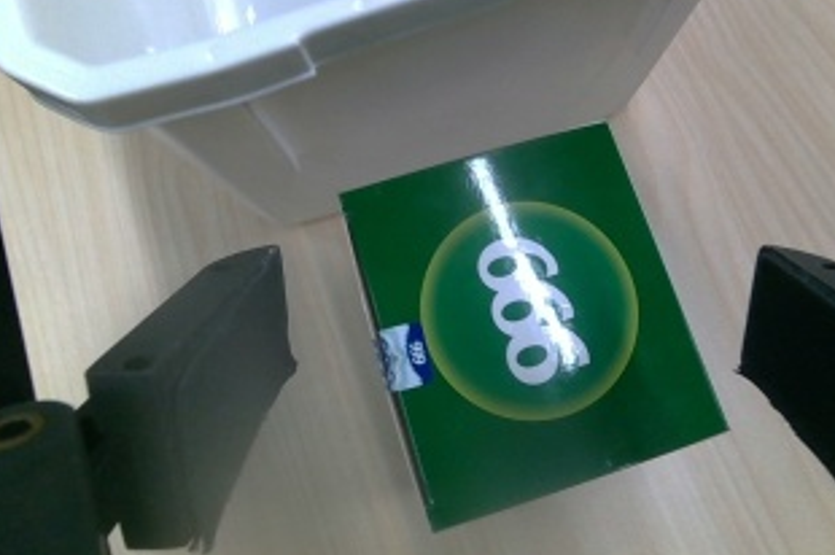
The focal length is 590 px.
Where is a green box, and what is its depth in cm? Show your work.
Position in the image: (548, 381)
Edges: (472, 159), (580, 481)
Size in pixels = sqrt((580 - 472)**2 + (481 - 159)**2) = 340 px
True size ~ 8.4 cm
Depth = focal length * true size / size in pixels = 590 * 8.4 / 340 = 14.6 cm
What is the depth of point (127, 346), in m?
0.068
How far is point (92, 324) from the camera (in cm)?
21.6
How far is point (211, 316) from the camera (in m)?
0.075
